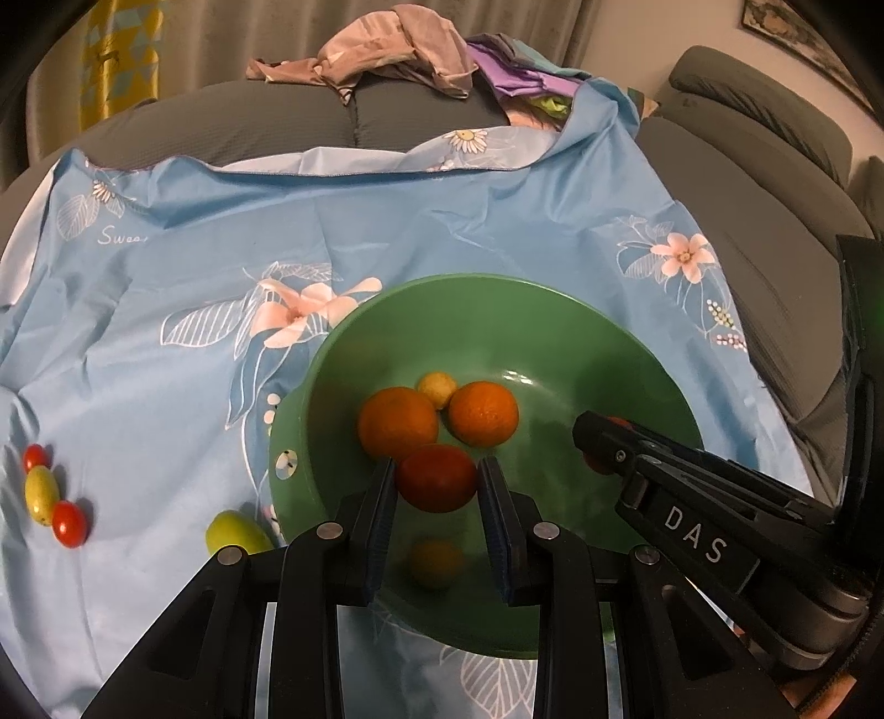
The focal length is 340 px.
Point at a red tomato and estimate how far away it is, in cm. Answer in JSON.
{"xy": [436, 486], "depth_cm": 10.8}
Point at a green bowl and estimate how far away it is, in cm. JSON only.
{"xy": [552, 332], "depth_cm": 22.0}
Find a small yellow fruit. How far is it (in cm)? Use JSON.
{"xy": [436, 387], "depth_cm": 21.0}
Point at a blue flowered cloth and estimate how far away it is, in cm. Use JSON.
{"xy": [387, 221], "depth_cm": 37.3}
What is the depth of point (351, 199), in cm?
40.8
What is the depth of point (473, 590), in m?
0.151
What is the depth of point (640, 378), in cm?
19.1
